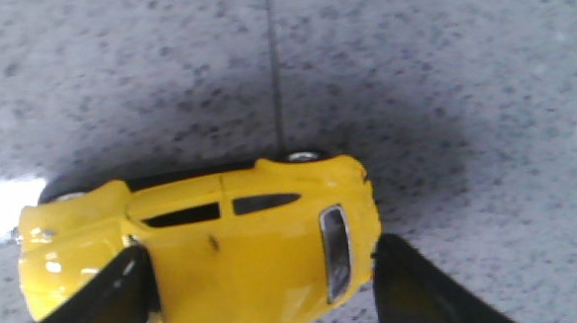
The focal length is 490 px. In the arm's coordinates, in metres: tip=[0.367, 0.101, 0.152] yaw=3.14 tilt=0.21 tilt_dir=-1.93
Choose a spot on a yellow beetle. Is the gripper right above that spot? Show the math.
Yellow beetle: pixel (258, 249)
Where the gripper would land: (269, 278)
Error right in the image ≈ -0.003 m
Error up in the image ≈ 0.009 m
Image right, in the arm's axes = (cos(yaw), sin(yaw)) = (cos(3.14), sin(3.14)) = (-1.000, 0.002)
Image up, in the arm's axes = (-sin(yaw), cos(yaw)) = (-0.002, -1.000)
Move = error right * image right + error up * image up = -0.003 * (-1.000, 0.002) + 0.009 * (-0.002, -1.000) = (0.003, -0.009) m
Target = tip + move = (0.367, 0.101) + (0.003, -0.009) = (0.370, 0.092) m
Distance to move = sqrt(0.003^2 + (-0.009)^2) = 0.009 m
Lined up (within 0.02 m)? 0.009 < 0.02, so yes
